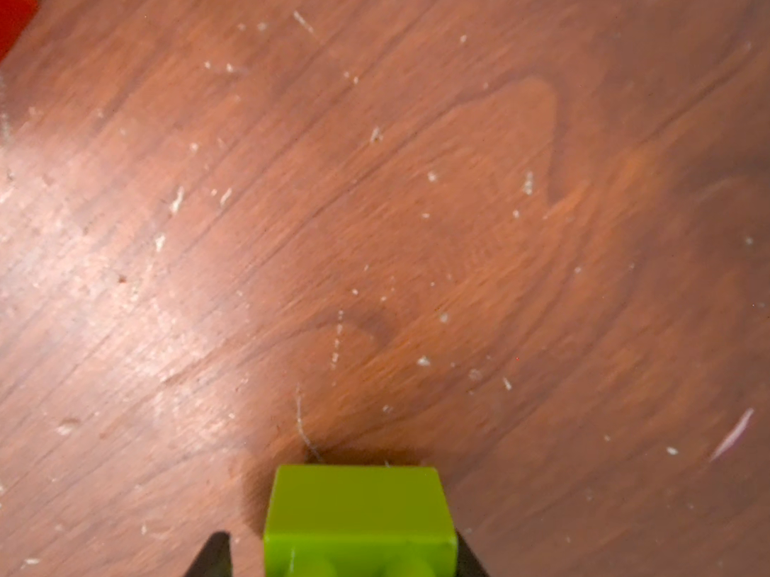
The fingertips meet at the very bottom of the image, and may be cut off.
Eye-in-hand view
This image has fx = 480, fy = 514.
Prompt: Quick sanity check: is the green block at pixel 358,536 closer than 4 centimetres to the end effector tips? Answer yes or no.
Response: Yes.

